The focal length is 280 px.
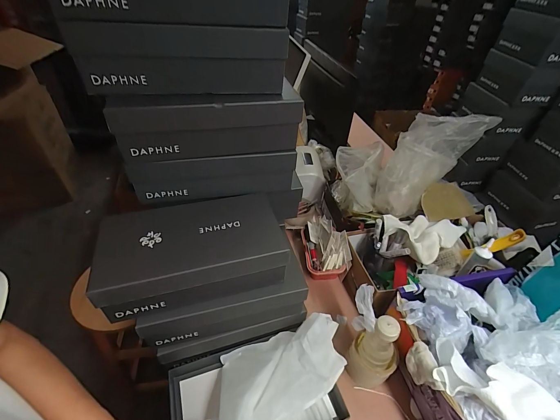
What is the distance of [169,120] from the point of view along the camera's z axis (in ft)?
1.357

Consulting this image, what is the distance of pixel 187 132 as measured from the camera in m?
0.437

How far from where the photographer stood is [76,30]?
341 mm

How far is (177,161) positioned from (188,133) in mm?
61

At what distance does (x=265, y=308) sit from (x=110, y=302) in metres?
0.249

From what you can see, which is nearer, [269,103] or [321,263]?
[269,103]

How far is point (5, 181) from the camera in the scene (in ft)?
4.985

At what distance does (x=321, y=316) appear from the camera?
0.544 meters

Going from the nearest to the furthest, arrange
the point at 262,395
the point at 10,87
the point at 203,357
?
the point at 262,395
the point at 203,357
the point at 10,87

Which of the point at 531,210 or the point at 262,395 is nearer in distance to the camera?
the point at 262,395

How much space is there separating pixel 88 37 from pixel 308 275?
2.122ft

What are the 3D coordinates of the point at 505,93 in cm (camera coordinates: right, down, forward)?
(61.3, -31.8, 76.4)

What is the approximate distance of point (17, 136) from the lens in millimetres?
1424

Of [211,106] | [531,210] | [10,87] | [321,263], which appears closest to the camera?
[211,106]

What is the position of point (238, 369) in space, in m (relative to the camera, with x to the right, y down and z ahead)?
(-0.081, 0.309, 0.542)

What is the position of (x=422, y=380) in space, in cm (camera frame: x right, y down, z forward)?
(24.3, 29.0, 47.6)

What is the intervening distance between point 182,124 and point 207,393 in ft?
1.702

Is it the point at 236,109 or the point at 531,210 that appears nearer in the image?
the point at 236,109

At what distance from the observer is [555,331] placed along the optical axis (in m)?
0.474

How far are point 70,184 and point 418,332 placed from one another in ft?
6.408

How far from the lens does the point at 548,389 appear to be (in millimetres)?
441

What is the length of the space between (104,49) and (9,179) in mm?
1698

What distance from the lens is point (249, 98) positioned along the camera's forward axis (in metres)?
0.441
